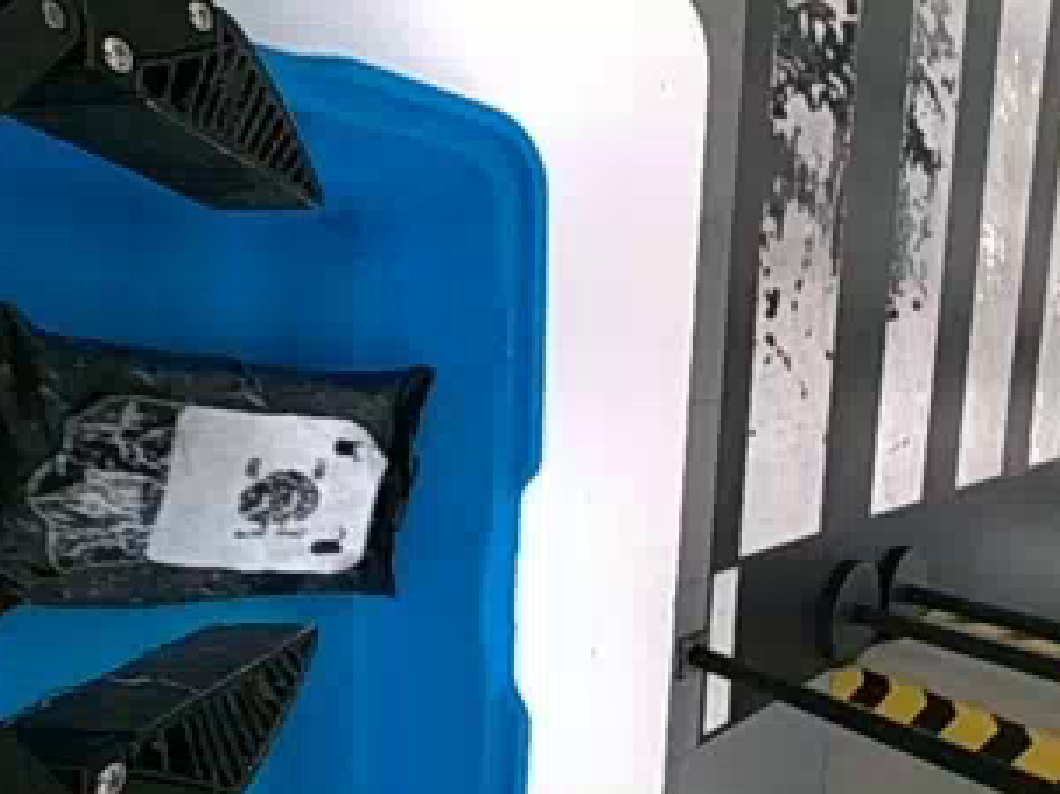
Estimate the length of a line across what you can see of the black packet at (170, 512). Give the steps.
Actual span ≈ 7.4 cm
Opposite edges: (157, 604), (194, 358)
Apparent span = √((194 − 157)² + (604 − 358)²) = 249 px
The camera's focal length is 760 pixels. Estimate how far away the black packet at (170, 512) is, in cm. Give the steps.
Depth = focal length × actual span ÷ apparent span = 760 × 7.4 ÷ 249 = 22.6 cm
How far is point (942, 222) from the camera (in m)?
2.537
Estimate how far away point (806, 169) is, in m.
1.892
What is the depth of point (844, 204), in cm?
204.6
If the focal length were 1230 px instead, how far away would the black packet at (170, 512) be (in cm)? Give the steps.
Depth = focal length × actual span ÷ apparent span = 1230 × 7.4 ÷ 249 = 36.6 cm
